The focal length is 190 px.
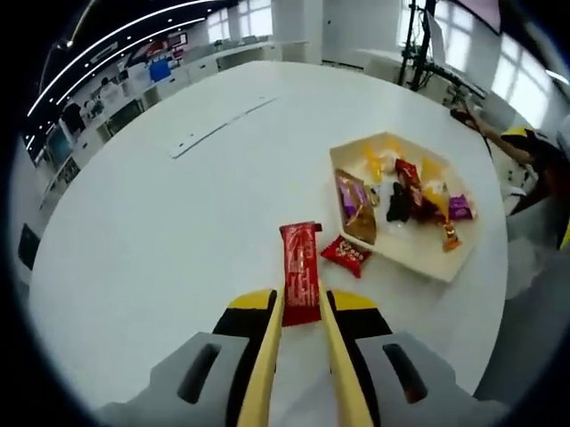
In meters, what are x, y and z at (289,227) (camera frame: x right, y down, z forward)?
(-0.008, 0.014, 0.160)

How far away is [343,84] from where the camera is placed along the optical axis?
1.577ft

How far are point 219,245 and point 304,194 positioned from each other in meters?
0.11

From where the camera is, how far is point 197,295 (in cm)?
15.3

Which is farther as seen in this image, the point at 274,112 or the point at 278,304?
the point at 274,112

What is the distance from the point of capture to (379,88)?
481mm

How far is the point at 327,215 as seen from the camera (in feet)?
0.67

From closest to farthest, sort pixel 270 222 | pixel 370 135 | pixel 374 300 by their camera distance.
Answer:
1. pixel 374 300
2. pixel 270 222
3. pixel 370 135

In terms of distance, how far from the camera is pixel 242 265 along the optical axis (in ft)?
0.57

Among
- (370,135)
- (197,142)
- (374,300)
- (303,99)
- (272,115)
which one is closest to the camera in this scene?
(374,300)

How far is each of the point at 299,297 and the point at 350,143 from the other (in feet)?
0.63

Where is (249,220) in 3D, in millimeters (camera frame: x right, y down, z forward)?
(-54, 10, 203)

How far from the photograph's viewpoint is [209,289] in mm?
158

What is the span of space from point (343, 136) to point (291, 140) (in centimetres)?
8.7

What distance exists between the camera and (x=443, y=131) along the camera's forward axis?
33.7cm

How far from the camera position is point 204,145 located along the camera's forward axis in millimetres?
297

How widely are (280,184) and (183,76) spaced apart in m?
2.24

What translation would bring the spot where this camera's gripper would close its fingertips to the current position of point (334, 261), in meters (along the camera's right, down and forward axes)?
(0.035, -0.005, 0.040)

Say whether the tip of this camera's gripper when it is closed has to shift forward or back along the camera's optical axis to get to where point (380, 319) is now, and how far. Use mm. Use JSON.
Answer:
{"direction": "back", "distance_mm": 55}

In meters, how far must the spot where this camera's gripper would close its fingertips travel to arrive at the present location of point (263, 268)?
0.06

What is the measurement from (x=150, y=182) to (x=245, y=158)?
0.18 metres

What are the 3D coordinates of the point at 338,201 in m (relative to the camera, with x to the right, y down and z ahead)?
(0.037, -0.009, 0.173)

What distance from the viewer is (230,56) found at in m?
2.18

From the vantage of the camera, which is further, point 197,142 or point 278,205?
point 197,142

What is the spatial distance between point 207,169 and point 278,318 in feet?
0.81

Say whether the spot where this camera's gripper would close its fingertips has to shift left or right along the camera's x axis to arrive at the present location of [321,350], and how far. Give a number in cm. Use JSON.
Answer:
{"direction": "right", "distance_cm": 2.1}
